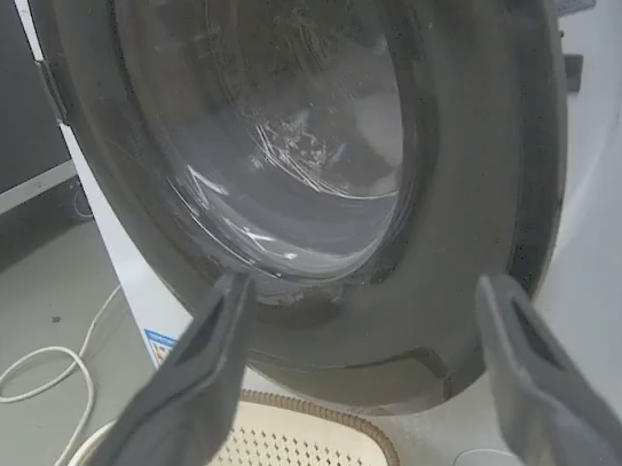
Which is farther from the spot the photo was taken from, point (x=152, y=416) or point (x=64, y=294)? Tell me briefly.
Point (x=64, y=294), it's more distant.
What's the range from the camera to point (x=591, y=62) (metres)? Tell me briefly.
Around 0.316m.
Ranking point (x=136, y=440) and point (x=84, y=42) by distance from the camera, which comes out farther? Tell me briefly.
Point (x=84, y=42), by depth.
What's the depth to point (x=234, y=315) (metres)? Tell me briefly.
It's roughly 0.102m from the lens.
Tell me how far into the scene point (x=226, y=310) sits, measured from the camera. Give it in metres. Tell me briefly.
It's about 0.102m away.
